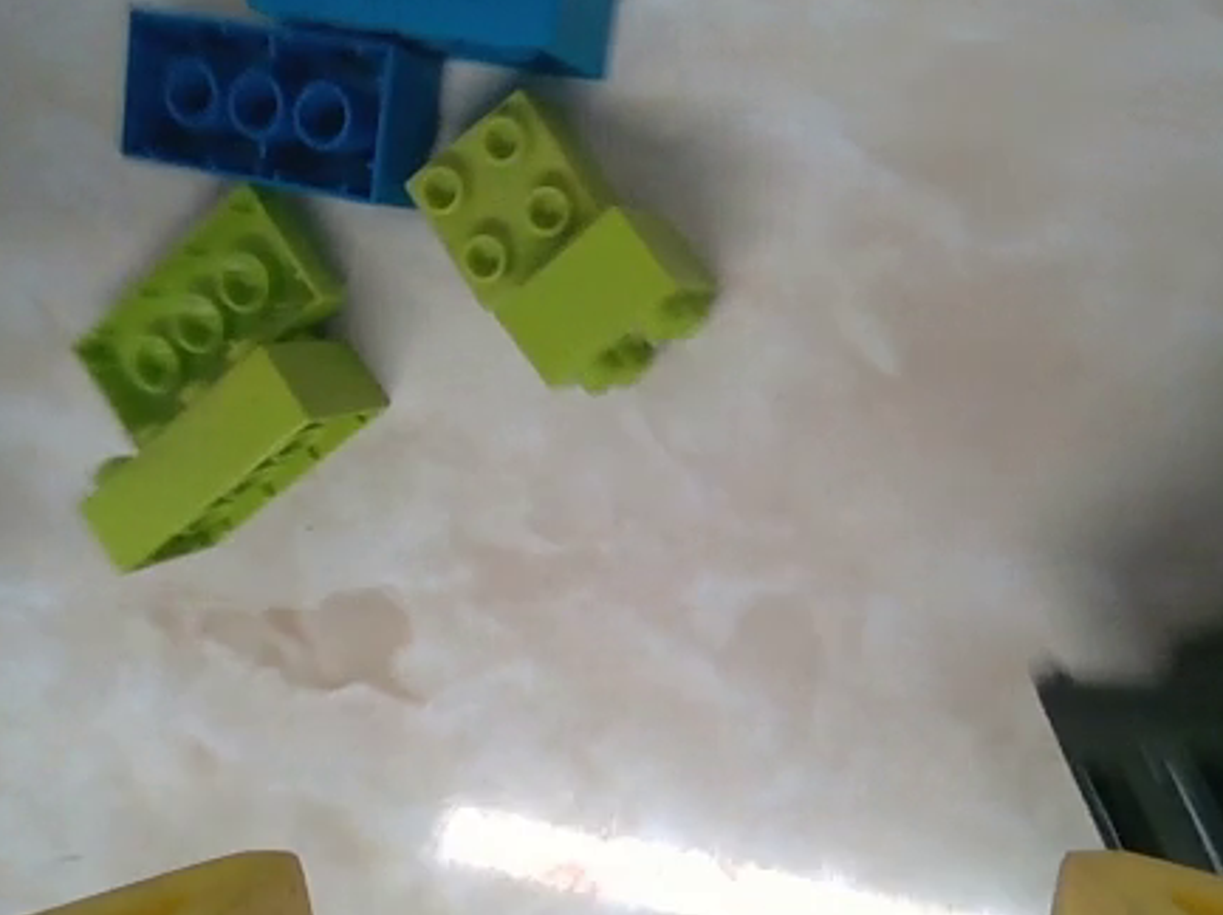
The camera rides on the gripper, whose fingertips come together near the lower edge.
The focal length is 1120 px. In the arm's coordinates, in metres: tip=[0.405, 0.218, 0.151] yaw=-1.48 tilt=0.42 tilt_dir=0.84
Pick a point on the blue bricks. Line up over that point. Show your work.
Blue bricks: pixel (283, 94)
Going straight down, the gripper lands at: (880, 558)
Gap right in the picture ≈ -0.119 m
Gap up in the picture ≈ 0.095 m
Picture right, in the arm's axes = (cos(yaw), sin(yaw)) = (cos(-1.48), sin(-1.48)) = (0.091, -0.996)
Picture up, in the arm's axes = (-sin(yaw), cos(yaw)) = (0.996, 0.091)
Move = gap right * picture right + gap up * picture up = -0.119 * (0.091, -0.996) + 0.095 * (0.996, 0.091) = (0.084, 0.127) m
Target = tip + move = (0.405, 0.218) + (0.084, 0.127) = (0.489, 0.345) m
Distance to move = sqrt(0.084^2 + 0.127^2) = 0.152 m
Lined up before moving (within 0.02 m)? 0.152 >= 0.02, so no
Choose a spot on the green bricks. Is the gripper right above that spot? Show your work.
Green bricks: pixel (557, 232)
Going straight down, the gripper lands at: (880, 558)
Gap right in the picture ≈ -0.059 m
Gap up in the picture ≈ 0.066 m
Picture right, in the arm's axes = (cos(yaw), sin(yaw)) = (cos(-1.48), sin(-1.48)) = (0.091, -0.996)
Picture up, in the arm's axes = (-sin(yaw), cos(yaw)) = (0.996, 0.091)
Move = gap right * picture right + gap up * picture up = -0.059 * (0.091, -0.996) + 0.066 * (0.996, 0.091) = (0.060, 0.065) m
Target = tip + move = (0.405, 0.218) + (0.060, 0.065) = (0.465, 0.283) m
Distance to move = sqrt(0.060^2 + 0.065^2) = 0.088 m
Lined up (within 0.02 m)? 0.088 >= 0.02, so no
